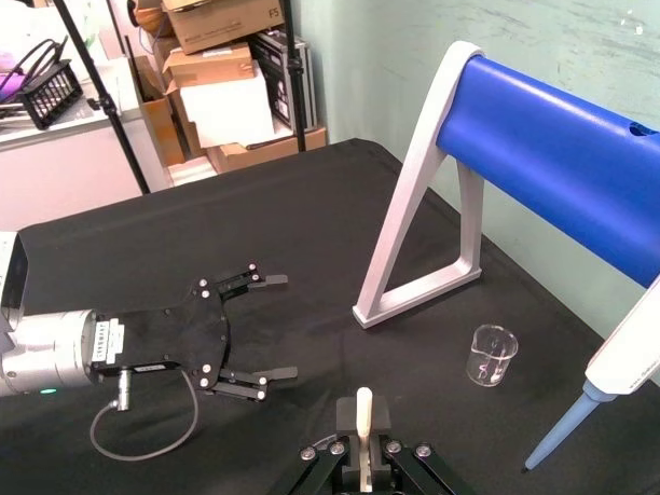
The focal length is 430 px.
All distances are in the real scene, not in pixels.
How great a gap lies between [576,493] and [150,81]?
2261 millimetres

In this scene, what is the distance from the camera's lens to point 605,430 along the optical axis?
366mm

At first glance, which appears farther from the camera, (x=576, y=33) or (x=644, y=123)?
(x=576, y=33)

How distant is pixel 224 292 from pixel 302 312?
0.15 metres

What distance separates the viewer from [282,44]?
146.6cm

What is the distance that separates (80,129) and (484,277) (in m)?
0.98

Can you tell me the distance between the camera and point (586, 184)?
0.795 feet

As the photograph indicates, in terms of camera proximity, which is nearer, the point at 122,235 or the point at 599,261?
the point at 122,235

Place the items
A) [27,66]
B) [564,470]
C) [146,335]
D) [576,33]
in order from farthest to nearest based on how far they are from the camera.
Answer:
[27,66], [576,33], [564,470], [146,335]

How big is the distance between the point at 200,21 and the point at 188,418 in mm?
1473

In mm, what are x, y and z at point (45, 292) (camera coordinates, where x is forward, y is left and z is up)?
(518, 347, -55)

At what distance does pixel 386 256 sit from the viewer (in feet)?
1.32

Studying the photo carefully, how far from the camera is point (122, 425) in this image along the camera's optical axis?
38.9 centimetres

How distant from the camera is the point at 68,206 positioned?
1122mm

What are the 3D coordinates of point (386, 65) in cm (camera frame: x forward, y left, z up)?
(113.0, -15.0, 48.4)

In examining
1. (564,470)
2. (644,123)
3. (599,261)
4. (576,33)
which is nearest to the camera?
(564,470)

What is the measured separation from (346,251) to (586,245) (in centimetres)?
32.7

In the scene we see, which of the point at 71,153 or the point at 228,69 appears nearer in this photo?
the point at 71,153

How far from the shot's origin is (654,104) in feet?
1.87

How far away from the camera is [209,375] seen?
30.7 cm

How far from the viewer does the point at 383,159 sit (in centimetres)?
71.4

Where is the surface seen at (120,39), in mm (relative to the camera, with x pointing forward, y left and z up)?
(2072, 1015, 1008)

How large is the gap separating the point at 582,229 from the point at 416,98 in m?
0.89
